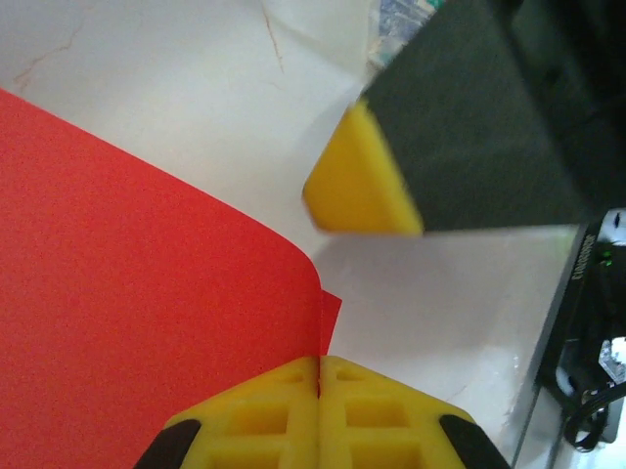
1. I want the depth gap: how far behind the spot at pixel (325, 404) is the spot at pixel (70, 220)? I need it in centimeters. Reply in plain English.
by 6.2cm
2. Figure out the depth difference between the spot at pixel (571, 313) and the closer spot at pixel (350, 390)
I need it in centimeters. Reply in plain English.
That's about 17.3cm.
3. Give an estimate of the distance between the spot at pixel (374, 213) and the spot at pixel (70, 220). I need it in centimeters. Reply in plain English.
Best guess: 10.4cm.
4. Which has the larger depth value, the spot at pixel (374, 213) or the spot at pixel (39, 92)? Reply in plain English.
The spot at pixel (39, 92) is deeper.
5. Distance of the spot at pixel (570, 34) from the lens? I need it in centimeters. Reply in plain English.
Looks like 8.4cm.
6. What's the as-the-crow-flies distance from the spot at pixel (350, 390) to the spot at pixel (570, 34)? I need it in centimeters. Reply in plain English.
9.0cm
